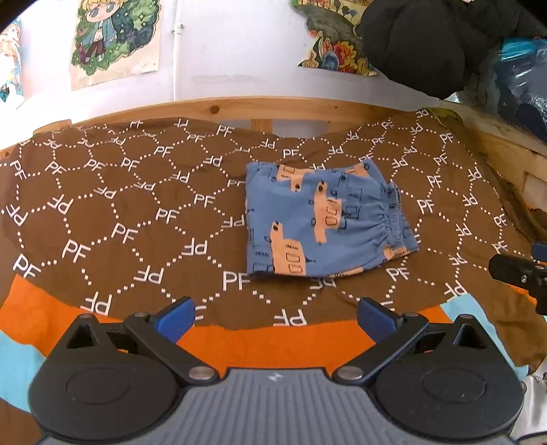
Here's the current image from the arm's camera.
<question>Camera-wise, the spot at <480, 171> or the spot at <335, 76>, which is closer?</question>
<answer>the spot at <480, 171></answer>
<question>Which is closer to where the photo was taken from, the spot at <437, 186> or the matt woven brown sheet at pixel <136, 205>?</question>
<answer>the matt woven brown sheet at pixel <136, 205></answer>
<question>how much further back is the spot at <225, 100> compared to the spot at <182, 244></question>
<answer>187 mm</answer>
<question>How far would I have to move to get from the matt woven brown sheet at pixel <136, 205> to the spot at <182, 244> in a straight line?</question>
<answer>95 mm</answer>
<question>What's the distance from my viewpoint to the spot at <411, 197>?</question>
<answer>359 mm</answer>
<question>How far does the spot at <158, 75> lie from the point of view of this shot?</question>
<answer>470 mm</answer>
